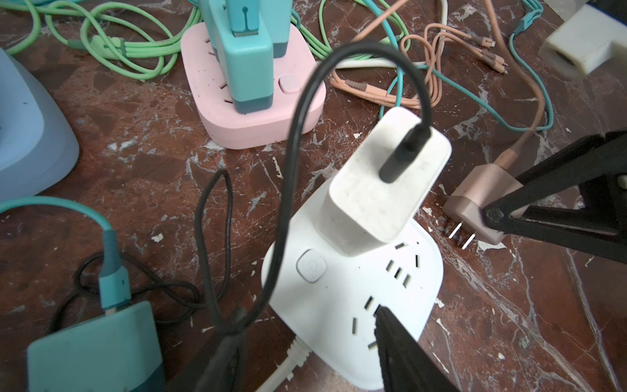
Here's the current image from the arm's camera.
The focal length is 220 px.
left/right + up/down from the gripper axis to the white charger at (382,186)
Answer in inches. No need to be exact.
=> The in-plane displacement from the gripper axis to the white charger at (382,186) amounts to 1in right and 2in up.
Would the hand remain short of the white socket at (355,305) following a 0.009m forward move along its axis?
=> yes
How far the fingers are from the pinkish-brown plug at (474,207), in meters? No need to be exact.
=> Straight-line range from the fingertips to the pinkish-brown plug at (474,207): 0.15m.
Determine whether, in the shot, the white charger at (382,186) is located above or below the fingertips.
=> In the shot, the white charger at (382,186) is above the fingertips.
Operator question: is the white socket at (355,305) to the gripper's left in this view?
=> no
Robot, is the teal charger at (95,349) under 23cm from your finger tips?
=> yes
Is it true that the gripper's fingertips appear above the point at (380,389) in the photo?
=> Yes.
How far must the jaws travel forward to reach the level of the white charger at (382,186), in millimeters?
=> Counting only the direction the gripper points, the white charger at (382,186) is ahead of the jaw tips by 15mm.
